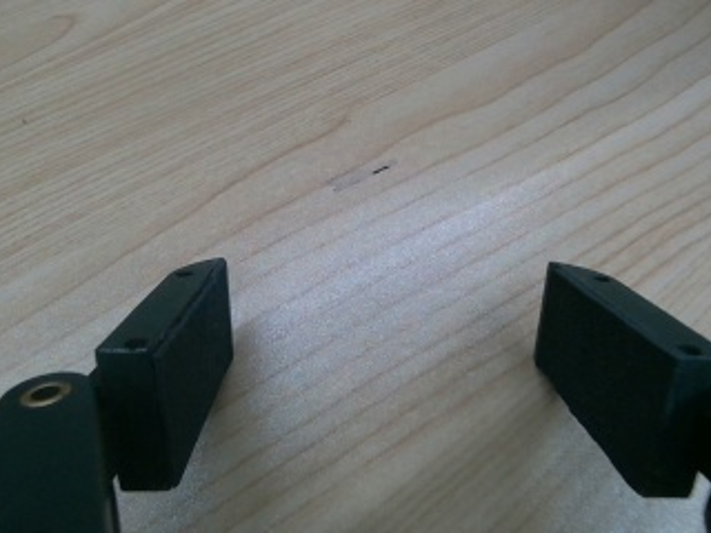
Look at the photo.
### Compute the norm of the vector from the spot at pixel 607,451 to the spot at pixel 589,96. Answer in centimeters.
11.4 centimetres

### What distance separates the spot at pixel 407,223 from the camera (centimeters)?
12.3 centimetres

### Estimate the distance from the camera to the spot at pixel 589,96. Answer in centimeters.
14.9 centimetres

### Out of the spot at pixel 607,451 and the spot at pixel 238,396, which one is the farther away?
the spot at pixel 238,396

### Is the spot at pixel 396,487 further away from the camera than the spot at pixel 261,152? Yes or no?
no

